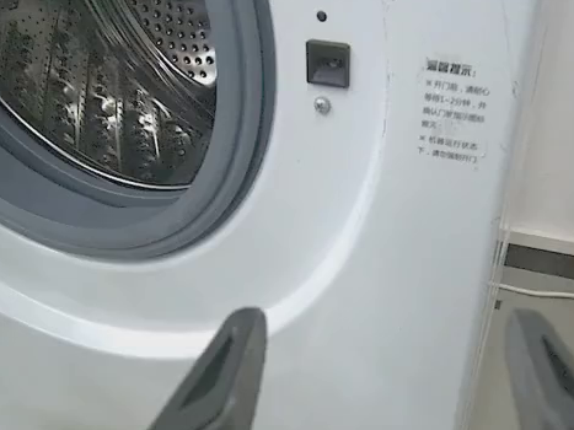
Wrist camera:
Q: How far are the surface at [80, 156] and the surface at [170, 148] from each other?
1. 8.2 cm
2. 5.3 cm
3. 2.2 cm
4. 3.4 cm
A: 1. 8.2 cm
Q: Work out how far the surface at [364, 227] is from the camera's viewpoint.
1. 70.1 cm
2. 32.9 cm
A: 2. 32.9 cm
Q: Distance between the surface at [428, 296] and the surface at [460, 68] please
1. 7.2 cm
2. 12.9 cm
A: 2. 12.9 cm
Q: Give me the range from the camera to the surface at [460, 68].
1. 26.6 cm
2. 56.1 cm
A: 1. 26.6 cm
